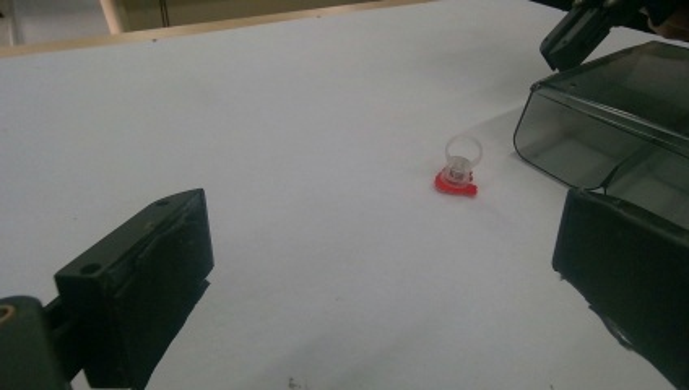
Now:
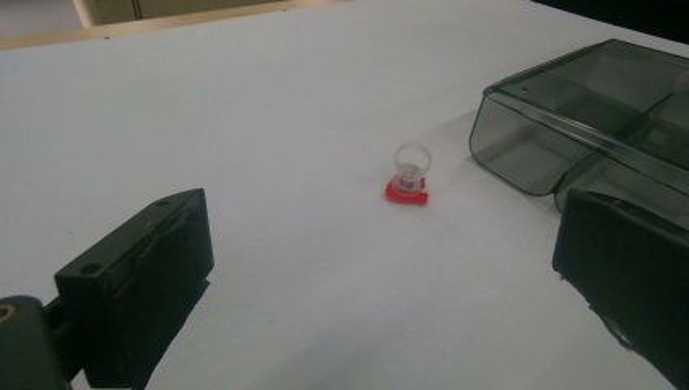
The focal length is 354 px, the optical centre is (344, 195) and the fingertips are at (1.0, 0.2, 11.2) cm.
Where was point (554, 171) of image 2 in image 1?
[603, 166]
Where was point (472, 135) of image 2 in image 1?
[516, 131]
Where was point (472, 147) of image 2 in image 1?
[516, 143]
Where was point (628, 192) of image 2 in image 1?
[676, 189]
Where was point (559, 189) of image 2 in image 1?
[610, 183]
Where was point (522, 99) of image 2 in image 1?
[571, 94]
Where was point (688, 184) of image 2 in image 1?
out of view
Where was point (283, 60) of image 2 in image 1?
[324, 62]
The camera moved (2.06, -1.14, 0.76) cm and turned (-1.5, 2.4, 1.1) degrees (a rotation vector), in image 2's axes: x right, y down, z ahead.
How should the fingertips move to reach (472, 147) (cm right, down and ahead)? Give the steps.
In image 1: (516, 143)
Lens distortion: small
Without the rotation = (516, 143) rotated by (1.5, -2.4, -1.1) degrees = (498, 131)
Shift in x = 498 − 472 = 26 px
Pixels from centre = 498 − 344 = 154 px
Depth = (focal length × move right − pixels from centre × move ahead) / shift = (354 × 2.06 − 154 × 0.76) / 26 = (729.24 − 117.04) / 26 = 612.2 / 26 = 23.5 cm
Right of the camera = (x − centre x) × depth / focal length = (472 − 344) × 23.5 / 354 = 8.5 cm
Down from the camera = (y − centre y) × depth / focal length = (147 − 195) × 23.5 / 354 = -3.2 cm
From the fingertips = (right, down, depth) − fingertips = (8.5, -3.2, 23.5) − (1.0, 0.2, 11.2) = (7.5, -3.4, 12.3) cm
Would the fingertips close on that exact spot? no
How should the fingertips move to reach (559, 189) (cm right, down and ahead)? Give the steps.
In image 1: (610, 183)
Lens distortion: small
Without the rotation = (610, 183) rotated by (1.5, -2.4, -1.1) degrees = (587, 169)
Shift in x = 587 − 559 = 28 px
Pixels from centre = 587 − 344 = 243 px
Depth = (focal length × move right − pixels from centre × move ahead) / shift = (354 × 2.06 − 243 × 0.76) / 28 = (729.24 − 184.68) / 28 = 544.56 / 28 = 19.4 cm
Right of the camera = (x − centre x) × depth / focal length = (559 − 344) × 19.4 / 354 = 11.8 cm
Down from the camera = (y − centre y) × depth / focal length = (189 − 195) × 19.4 / 354 = -0.3 cm
From the fingertips = (right, down, depth) − fingertips = (11.8, -0.3, 19.4) − (1.0, 0.2, 11.2) = (10.8, -0.5, 8.2) cm
Would the fingertips close on that exact spot? no
